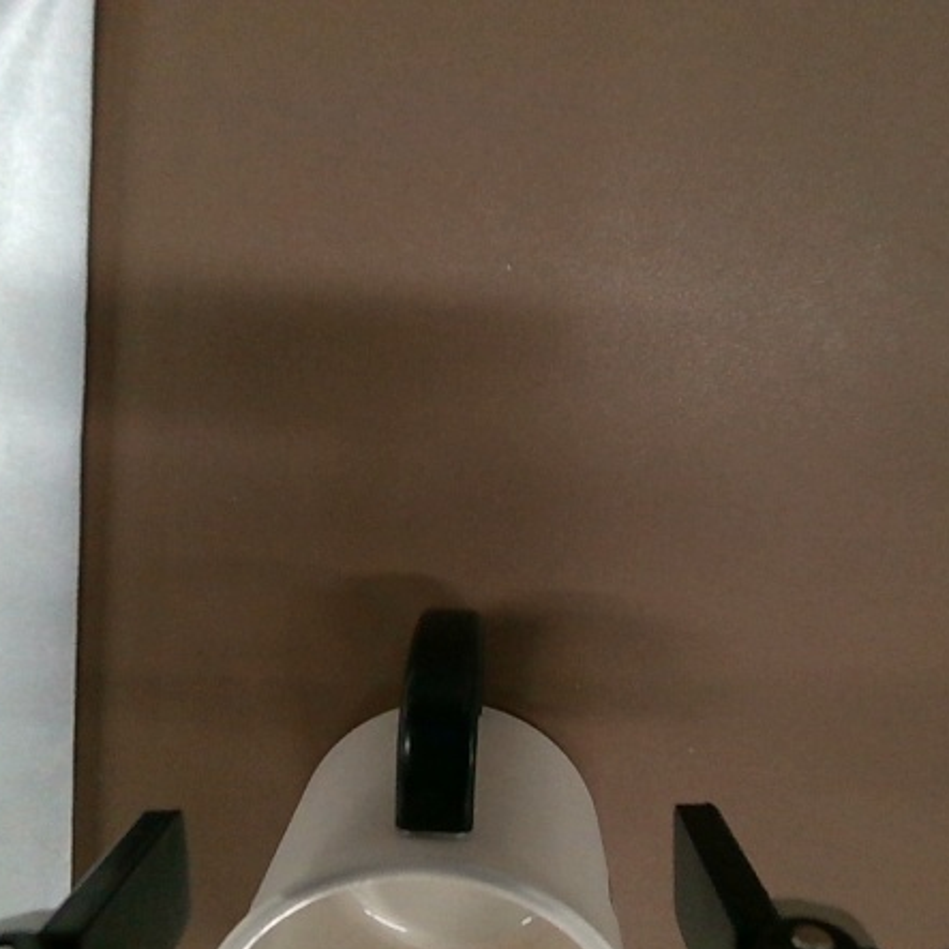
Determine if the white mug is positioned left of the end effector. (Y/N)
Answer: Y
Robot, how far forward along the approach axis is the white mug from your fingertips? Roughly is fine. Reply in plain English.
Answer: The white mug is 9 centimetres ahead.
